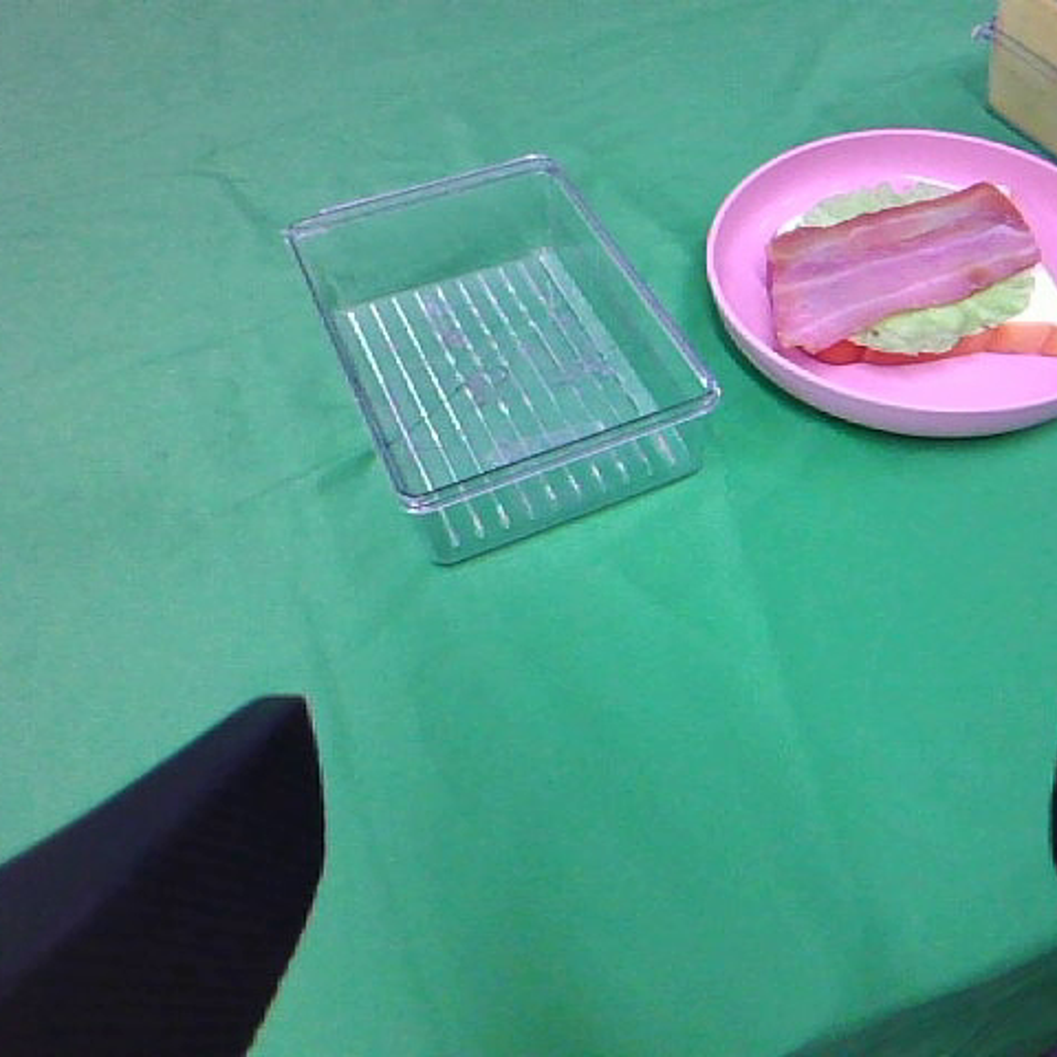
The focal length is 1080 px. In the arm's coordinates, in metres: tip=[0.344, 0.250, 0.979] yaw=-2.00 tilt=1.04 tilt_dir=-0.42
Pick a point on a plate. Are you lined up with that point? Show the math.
Plate: at (981, 395)
Where the gripper would land if lowered vertically: below the image
Offset right in the image ≈ 0.140 m
Offset up in the image ≈ 0.292 m
Image right, in the arm's axes = (cos(yaw), sin(yaw)) = (cos(-2.00), sin(-2.00)) = (-0.416, -0.909)
Image up, in the arm's axes = (-sin(yaw), cos(yaw)) = (0.909, -0.416)
Move = offset right × image right + offset up × image up = 0.140 × (-0.416, -0.909) + 0.292 × (0.909, -0.416) = (0.207, -0.249) m
Goal = tip + move = (0.344, 0.250) + (0.207, -0.249) = (0.551, 0.001) m
Distance to move = √(0.207² + (-0.249)²) = 0.324 m
Lined up (within 0.02 m)? 0.324 ≥ 0.02, so no
